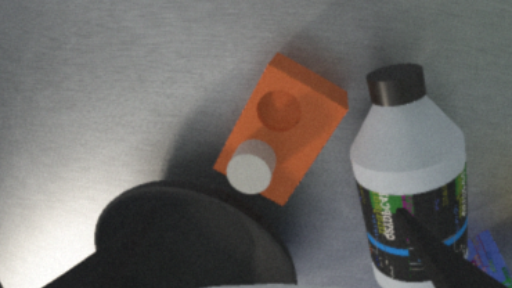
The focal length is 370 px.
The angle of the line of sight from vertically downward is 28°.
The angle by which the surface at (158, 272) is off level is 41°.
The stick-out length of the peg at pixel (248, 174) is 19 millimeters.
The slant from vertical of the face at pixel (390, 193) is 64°.
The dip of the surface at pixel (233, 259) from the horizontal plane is 0°.
